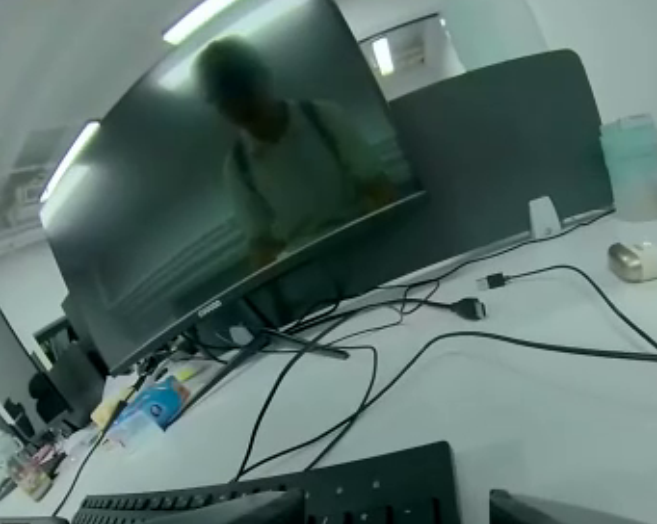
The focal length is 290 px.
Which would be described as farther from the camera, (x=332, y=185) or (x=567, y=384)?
(x=332, y=185)

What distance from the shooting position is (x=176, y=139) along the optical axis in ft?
1.244

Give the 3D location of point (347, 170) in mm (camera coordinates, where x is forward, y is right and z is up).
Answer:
(324, 19, 99)

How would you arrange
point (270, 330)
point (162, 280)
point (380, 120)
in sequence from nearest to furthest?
point (380, 120) < point (162, 280) < point (270, 330)

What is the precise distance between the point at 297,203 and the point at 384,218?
9.9cm

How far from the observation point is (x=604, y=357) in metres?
0.118

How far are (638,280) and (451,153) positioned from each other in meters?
0.280

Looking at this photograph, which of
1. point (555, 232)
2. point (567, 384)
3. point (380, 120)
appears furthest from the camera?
point (555, 232)

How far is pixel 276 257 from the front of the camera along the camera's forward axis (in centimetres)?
35.7

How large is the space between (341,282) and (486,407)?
343 millimetres

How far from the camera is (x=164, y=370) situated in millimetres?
607

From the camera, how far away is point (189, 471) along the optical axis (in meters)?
0.236

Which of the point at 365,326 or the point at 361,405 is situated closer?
the point at 361,405

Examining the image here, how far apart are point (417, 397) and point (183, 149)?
15.65 inches

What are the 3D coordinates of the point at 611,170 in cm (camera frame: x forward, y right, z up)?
(28.9, 36.1, 15.4)

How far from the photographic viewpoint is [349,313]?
1.419 ft

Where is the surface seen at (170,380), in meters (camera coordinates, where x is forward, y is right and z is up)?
(0.483, -0.295, -0.196)

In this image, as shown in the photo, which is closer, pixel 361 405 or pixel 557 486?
pixel 557 486

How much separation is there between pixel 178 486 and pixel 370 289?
366 millimetres

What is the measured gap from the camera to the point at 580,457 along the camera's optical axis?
0.075 m

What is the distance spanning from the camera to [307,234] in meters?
0.343

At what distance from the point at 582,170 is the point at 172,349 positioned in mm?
840

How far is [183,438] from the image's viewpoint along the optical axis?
1.044ft
